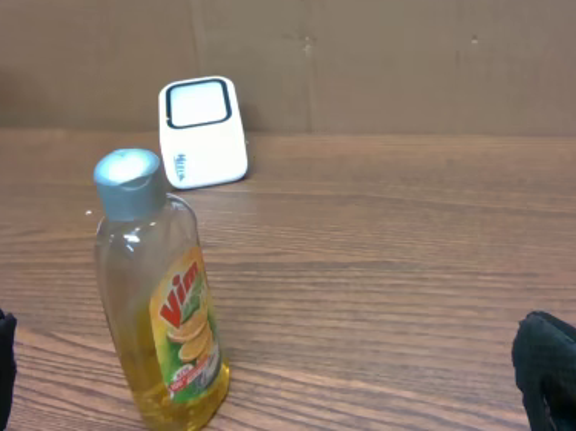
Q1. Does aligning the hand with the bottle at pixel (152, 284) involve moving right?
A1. No.

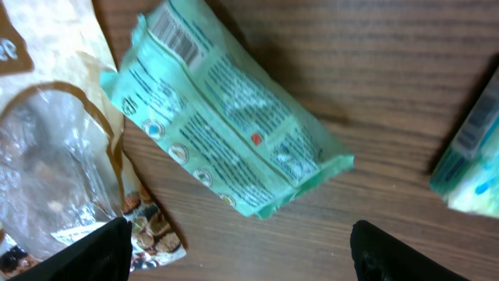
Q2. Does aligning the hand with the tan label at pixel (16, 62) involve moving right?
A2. No.

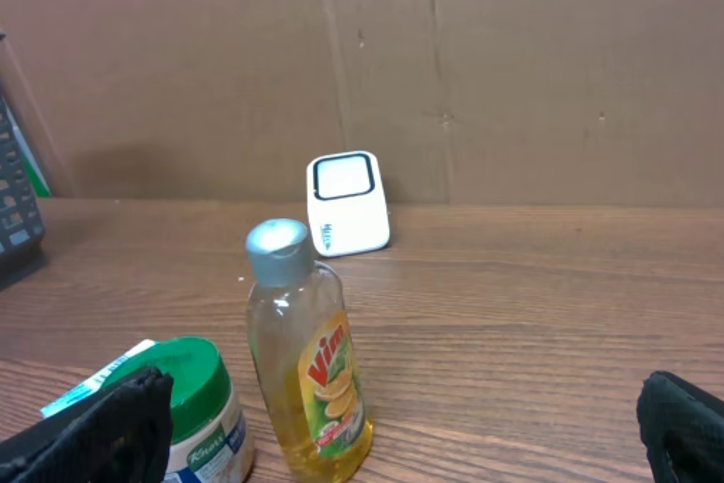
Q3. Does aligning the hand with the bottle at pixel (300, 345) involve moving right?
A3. No.

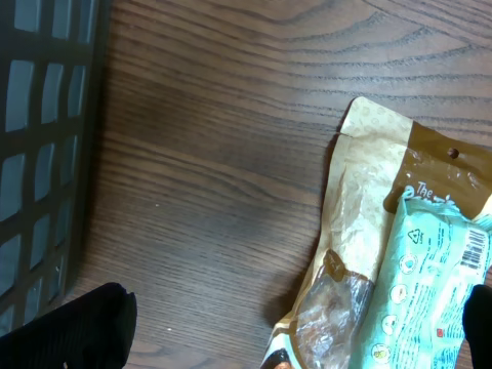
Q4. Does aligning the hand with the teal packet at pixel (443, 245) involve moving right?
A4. Yes.

